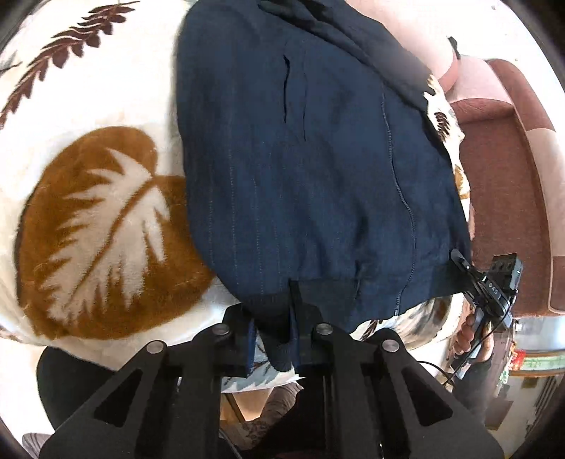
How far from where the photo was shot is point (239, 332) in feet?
0.250

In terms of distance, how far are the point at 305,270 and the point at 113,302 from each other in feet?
0.370

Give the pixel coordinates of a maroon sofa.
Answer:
[505, 177]

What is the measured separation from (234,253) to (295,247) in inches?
1.45

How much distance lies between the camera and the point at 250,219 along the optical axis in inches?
4.22

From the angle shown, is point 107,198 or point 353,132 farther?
point 353,132

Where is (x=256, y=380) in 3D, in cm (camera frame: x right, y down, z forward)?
(-1.2, 10.8, 13.3)

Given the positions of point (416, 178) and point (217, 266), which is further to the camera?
point (416, 178)

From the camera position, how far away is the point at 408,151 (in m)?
0.205

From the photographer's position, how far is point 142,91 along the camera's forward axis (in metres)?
0.102

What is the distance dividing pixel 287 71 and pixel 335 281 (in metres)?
0.160

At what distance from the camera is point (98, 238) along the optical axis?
0.090 metres

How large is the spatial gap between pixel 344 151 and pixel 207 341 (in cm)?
15.2

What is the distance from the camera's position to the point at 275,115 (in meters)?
0.128

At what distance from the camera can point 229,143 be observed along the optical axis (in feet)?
0.347

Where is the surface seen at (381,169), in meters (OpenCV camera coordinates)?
(0.096, -0.056, 0.173)

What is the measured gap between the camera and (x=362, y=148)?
163 mm

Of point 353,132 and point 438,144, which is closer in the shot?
point 353,132

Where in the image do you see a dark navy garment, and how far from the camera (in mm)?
(318, 159), 141 mm
